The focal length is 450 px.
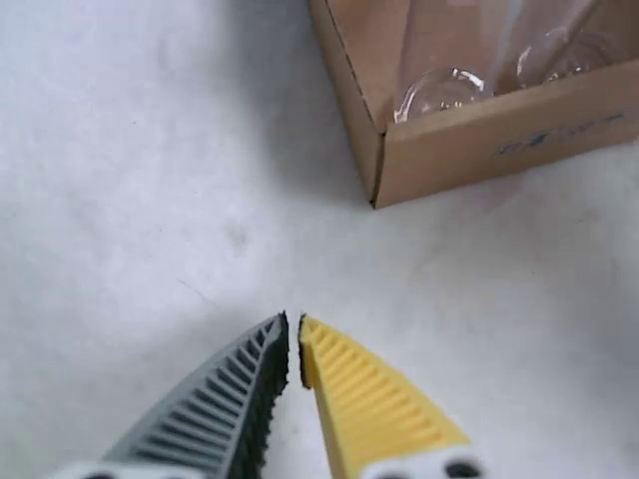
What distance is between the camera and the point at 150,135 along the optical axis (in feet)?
0.62

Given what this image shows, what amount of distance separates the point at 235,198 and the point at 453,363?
104 mm

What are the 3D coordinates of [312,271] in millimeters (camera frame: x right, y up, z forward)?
(-3, -12, 173)

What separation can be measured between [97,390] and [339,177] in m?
0.12

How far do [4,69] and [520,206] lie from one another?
9.13 inches

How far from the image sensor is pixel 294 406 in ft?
0.53

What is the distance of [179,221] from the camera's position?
0.593ft

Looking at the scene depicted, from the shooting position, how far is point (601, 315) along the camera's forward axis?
0.531 feet

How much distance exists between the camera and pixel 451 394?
159mm

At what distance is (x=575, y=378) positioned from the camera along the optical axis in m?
0.16

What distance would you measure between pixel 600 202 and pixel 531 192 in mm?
26

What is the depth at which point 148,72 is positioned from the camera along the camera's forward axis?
19.6 cm

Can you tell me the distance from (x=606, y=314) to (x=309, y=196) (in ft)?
0.39

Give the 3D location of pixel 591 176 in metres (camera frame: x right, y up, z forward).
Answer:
(0.105, 0.026, 0.176)

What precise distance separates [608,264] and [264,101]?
14.8 cm

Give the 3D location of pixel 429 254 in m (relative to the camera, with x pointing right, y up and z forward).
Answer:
(0.042, -0.005, 0.173)

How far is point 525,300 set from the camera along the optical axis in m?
0.17

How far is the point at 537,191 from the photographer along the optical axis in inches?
6.90
